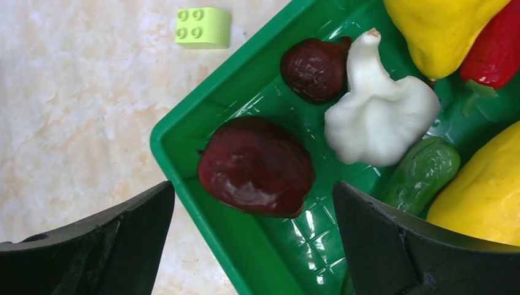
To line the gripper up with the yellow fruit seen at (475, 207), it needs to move 131 mm right.
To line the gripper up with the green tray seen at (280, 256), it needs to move 23 mm right.
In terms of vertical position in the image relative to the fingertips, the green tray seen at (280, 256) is further down.
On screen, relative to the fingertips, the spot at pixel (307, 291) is lower.
